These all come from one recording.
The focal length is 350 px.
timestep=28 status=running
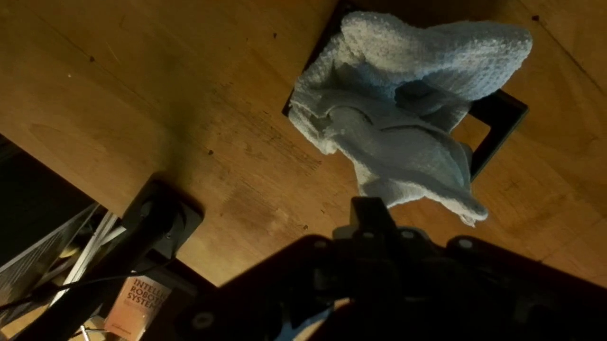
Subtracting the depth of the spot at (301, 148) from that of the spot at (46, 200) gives 682mm.
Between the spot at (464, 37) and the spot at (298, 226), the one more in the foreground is the spot at (464, 37).
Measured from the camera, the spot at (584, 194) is 366mm away.
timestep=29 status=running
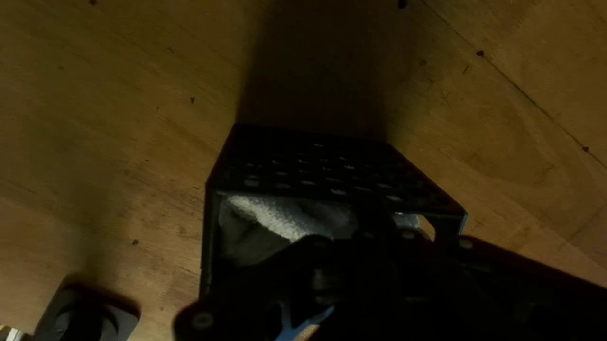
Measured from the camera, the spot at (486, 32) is 279mm away.
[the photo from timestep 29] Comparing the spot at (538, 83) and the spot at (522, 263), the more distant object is the spot at (538, 83).
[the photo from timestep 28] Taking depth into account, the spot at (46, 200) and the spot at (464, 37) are 1248mm apart.
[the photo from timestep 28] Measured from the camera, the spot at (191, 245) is 439mm away.
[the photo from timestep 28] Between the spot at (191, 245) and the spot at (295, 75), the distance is 249mm.
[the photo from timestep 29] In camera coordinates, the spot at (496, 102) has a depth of 301mm.
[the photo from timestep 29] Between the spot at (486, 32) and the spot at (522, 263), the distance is 236mm.
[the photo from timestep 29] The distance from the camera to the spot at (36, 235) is 309mm.
